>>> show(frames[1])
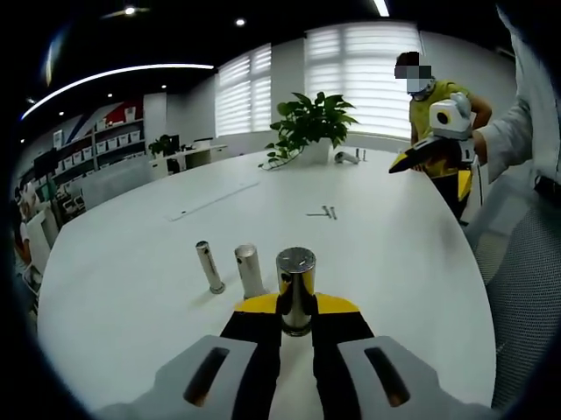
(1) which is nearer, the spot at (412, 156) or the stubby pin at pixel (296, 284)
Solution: the stubby pin at pixel (296, 284)
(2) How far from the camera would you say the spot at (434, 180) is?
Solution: 0.805 metres
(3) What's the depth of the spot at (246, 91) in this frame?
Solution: 2.895 metres
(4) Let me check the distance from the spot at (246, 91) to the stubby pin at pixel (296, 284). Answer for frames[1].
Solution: 3.762 metres
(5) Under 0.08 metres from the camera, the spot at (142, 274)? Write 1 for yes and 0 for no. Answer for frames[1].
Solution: 0
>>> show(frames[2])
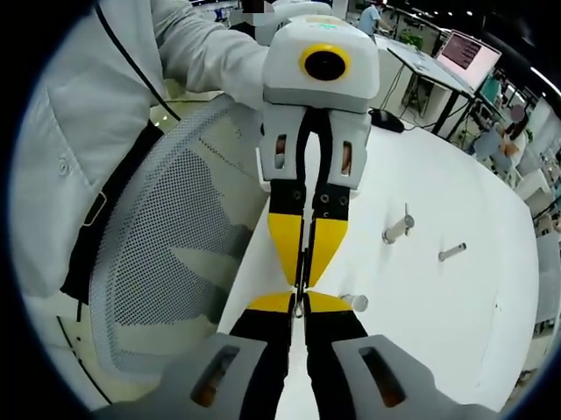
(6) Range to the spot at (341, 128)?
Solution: 0.117 metres
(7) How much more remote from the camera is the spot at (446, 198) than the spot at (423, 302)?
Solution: 0.090 metres
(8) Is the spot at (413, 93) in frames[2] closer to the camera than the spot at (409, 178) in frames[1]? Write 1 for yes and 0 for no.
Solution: 0
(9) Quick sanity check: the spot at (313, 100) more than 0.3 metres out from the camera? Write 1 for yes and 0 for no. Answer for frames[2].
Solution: 0
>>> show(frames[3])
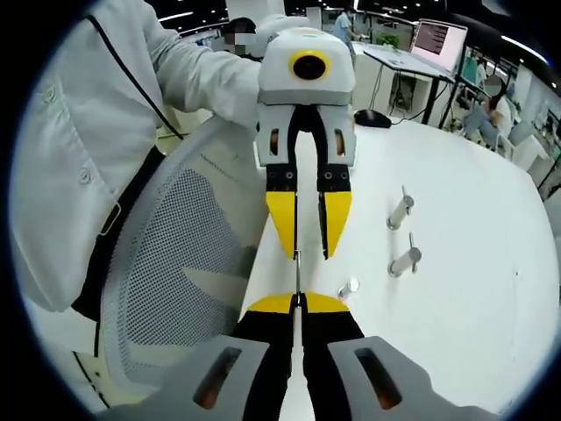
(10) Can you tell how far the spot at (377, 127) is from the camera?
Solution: 0.422 metres
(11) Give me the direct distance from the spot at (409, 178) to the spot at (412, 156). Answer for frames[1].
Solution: 0.460 metres
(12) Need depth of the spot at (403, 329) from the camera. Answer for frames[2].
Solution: 0.201 metres
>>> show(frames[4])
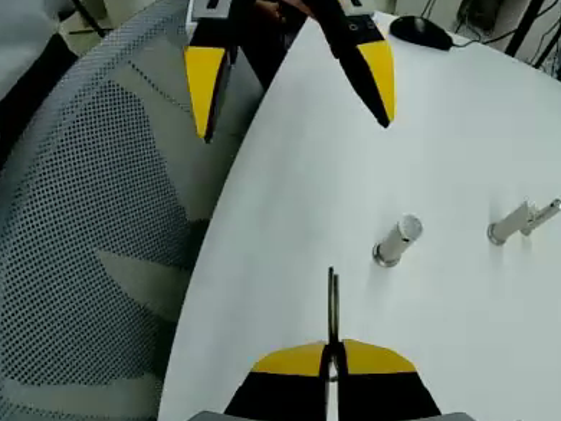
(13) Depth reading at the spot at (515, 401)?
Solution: 0.182 metres
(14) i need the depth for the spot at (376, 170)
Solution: 0.298 metres
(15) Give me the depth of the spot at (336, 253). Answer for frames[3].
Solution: 0.260 metres
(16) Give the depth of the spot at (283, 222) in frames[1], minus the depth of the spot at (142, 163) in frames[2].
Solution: 0.175 metres
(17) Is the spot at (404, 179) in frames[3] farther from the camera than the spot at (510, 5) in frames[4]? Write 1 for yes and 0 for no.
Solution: 0
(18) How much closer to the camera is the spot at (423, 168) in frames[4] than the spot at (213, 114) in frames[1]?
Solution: 3.218 metres
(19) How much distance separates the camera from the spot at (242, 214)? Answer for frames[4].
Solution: 0.281 metres
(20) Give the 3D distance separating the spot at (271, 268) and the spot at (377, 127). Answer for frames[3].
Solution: 0.435 metres
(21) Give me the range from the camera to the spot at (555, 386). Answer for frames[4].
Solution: 0.177 metres
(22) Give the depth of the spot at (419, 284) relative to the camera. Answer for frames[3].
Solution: 0.213 metres
